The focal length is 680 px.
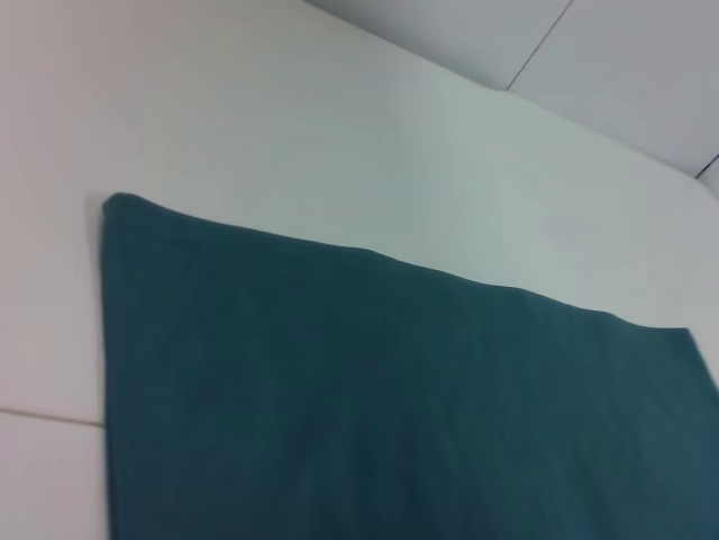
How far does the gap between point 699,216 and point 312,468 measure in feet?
2.51

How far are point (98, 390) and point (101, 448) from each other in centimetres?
2.9

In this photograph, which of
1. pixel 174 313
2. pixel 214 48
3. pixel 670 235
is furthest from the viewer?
pixel 670 235

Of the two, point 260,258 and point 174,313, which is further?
point 260,258

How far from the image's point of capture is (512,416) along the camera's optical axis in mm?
440

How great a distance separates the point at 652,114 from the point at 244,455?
817 millimetres

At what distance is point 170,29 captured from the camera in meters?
0.57

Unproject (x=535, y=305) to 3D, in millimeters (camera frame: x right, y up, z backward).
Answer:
(145, -24, -543)

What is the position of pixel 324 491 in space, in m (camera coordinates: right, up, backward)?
(-0.013, -0.104, -0.332)

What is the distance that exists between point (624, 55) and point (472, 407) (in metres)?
0.61

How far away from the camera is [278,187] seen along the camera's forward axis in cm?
49.0

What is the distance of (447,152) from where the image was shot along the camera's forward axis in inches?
26.39

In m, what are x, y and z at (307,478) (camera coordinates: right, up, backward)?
(-0.022, -0.098, -0.331)

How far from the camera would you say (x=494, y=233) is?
60.4cm

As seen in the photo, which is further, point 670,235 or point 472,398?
point 670,235

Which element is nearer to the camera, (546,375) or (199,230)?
(199,230)

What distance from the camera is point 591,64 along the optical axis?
0.86 m

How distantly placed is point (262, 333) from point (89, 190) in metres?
0.13

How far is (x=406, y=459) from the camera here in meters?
0.37

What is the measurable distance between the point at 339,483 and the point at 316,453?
0.060 feet

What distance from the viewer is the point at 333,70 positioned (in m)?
0.67

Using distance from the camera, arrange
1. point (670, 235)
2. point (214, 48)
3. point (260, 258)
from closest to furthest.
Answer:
1. point (260, 258)
2. point (214, 48)
3. point (670, 235)

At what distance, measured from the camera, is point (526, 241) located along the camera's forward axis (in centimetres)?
62.3
